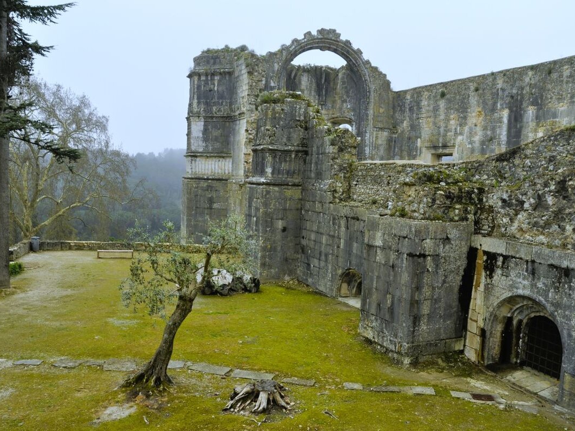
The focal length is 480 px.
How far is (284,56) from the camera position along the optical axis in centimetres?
1782

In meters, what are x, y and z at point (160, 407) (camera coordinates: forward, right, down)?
(6.09, -1.61, 2.43)

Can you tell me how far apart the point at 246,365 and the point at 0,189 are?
8.73 m

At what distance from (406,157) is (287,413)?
46.5ft

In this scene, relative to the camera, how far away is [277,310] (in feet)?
36.1

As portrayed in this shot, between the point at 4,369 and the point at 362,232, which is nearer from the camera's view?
the point at 4,369

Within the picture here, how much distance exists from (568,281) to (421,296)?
208 cm

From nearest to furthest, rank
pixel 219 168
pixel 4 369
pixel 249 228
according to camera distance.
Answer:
pixel 4 369 < pixel 249 228 < pixel 219 168

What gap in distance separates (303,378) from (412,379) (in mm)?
1607

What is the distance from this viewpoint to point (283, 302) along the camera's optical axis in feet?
38.3

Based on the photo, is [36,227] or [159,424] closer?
[159,424]

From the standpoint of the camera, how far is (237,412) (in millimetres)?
5958

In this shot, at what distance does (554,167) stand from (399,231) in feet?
7.67

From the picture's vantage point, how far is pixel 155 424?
5.67m

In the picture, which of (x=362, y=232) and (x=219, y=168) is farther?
(x=219, y=168)

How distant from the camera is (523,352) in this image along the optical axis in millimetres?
7446

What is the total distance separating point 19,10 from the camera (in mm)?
12134

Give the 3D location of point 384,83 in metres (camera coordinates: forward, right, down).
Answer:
(19.09, 3.80, -5.19)

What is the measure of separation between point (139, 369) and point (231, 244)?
7.68 feet

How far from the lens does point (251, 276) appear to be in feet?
40.9

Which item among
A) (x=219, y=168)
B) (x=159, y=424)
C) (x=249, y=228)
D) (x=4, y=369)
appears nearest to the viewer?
(x=159, y=424)

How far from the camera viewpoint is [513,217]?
735 cm

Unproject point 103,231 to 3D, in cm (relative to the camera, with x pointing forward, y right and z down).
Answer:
(2460, -945, 83)
